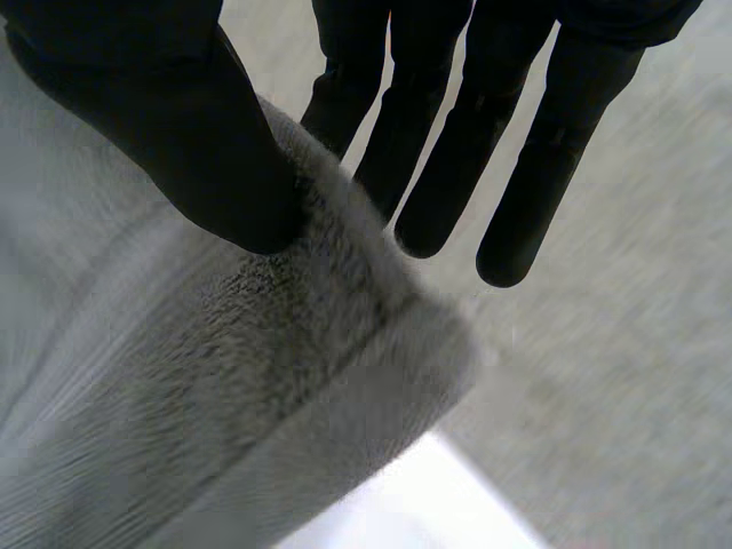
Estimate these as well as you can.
When pixel x=247, y=37 and pixel x=658, y=316 are compared by camera distance, the farther is pixel x=247, y=37.
The depth at pixel x=653, y=193 is 54.9 cm.
Of pixel x=408, y=461 and pixel x=231, y=17, the one sitting further away is pixel x=231, y=17.
The depth of pixel x=707, y=158 is 52.5 cm.
